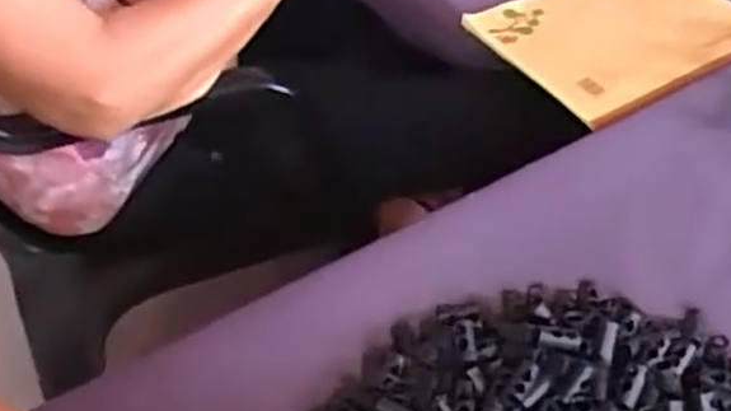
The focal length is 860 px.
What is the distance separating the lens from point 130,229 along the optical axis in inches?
30.37

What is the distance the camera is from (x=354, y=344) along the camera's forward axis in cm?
38.9

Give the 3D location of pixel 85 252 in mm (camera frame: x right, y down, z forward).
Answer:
(-245, 41, 785)

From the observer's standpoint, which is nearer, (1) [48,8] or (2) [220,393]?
(2) [220,393]

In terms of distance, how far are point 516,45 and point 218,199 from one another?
0.297 m

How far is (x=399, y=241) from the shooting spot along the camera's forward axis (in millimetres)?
428

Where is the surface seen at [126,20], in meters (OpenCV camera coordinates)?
(-0.157, -0.122, 0.575)

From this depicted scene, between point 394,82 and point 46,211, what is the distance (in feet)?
1.037

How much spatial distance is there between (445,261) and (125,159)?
392 millimetres

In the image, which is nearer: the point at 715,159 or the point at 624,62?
the point at 715,159

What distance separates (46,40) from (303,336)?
27.1cm

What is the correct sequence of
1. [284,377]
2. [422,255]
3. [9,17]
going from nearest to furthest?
1. [284,377]
2. [422,255]
3. [9,17]

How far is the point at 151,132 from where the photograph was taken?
73.1 centimetres

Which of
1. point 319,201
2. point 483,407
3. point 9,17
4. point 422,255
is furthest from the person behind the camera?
point 319,201

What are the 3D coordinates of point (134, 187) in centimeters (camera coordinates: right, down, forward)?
(-19.2, -1.6, 73.5)

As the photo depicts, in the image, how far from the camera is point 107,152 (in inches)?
28.44

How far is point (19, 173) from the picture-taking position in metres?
0.725

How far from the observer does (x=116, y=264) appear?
78.6 cm

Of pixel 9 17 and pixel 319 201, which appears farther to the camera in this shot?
pixel 319 201

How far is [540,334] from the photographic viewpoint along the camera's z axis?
0.353m

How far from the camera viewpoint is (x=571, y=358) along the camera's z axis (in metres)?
0.348

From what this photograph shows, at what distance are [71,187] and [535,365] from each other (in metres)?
0.492

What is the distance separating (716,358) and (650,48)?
268 millimetres
